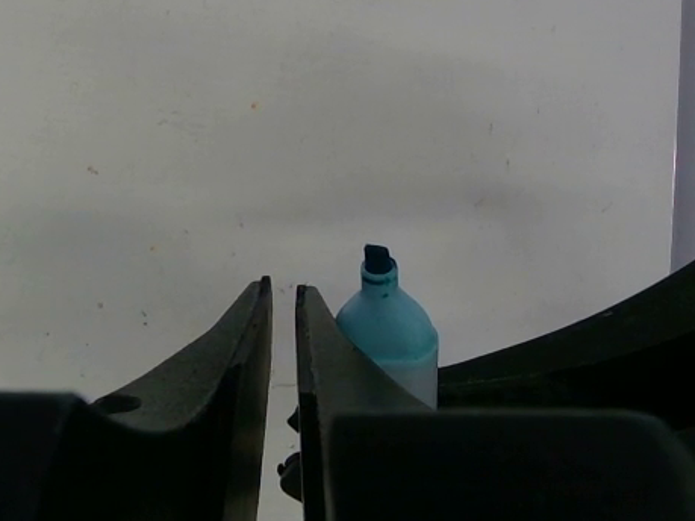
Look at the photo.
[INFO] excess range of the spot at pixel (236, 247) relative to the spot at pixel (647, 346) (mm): 233
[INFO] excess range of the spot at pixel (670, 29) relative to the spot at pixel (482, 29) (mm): 155
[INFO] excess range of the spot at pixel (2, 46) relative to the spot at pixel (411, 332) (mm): 164
